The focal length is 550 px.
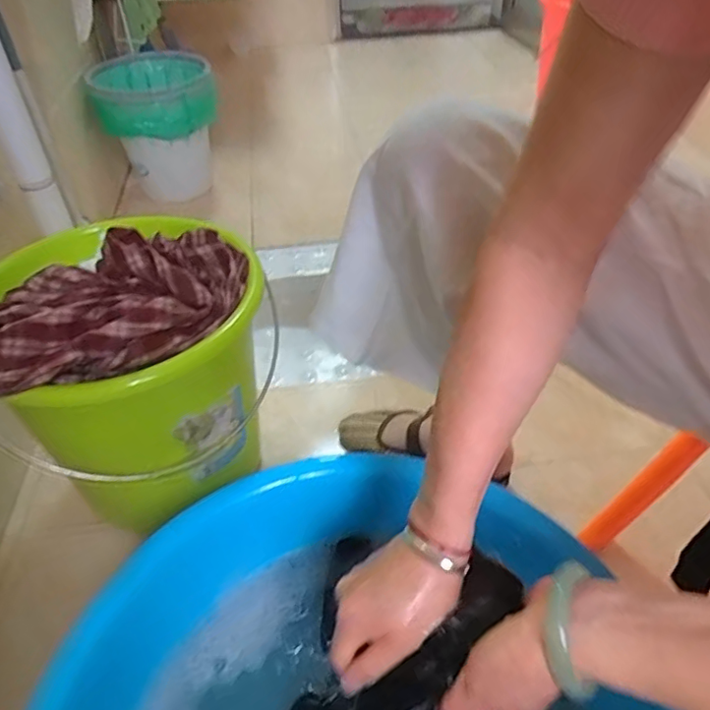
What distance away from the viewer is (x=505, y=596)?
1.170ft

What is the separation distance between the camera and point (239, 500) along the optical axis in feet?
1.814

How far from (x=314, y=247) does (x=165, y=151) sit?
0.376m

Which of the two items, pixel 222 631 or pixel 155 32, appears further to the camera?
pixel 155 32

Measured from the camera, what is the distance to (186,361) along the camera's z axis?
19.90 inches

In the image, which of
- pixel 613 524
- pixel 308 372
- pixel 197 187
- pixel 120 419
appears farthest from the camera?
pixel 197 187

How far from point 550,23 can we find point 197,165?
1.097 metres

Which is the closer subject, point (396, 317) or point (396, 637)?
point (396, 637)

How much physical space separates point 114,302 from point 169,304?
1.91 inches

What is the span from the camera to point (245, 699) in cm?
50.7

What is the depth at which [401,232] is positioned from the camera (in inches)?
18.47

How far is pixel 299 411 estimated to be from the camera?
2.789 feet

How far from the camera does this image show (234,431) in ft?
2.090

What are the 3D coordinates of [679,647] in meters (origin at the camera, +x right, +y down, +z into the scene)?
(0.157, 0.142, 0.268)

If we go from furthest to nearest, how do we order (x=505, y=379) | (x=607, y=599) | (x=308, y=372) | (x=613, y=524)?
(x=308, y=372) → (x=613, y=524) → (x=505, y=379) → (x=607, y=599)

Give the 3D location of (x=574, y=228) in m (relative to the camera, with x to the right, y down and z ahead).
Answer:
(0.122, -0.070, 0.307)

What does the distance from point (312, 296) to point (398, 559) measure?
84.1cm

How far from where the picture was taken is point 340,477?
0.573 m

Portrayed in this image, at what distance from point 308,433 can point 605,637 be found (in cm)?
58.1

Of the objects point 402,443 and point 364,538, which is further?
point 402,443

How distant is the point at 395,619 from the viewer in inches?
14.45

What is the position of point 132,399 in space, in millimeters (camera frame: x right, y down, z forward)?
(-198, 40, 491)

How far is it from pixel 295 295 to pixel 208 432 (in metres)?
0.586
